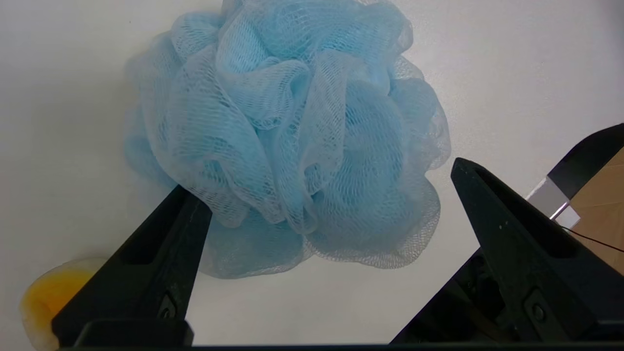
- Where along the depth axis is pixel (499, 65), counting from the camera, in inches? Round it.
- The depth is 8in.
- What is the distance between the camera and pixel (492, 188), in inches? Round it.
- 4in or so.
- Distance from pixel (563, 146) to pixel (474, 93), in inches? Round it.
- 3in
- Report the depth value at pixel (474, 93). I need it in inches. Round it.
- It's 8in away.
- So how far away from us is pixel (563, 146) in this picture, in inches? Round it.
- Approximately 9in.
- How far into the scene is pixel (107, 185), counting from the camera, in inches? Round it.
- Roughly 8in.
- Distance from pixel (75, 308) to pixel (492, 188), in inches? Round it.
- Straight line: 5in.
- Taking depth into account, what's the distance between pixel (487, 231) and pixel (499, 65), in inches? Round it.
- Best guess: 6in.
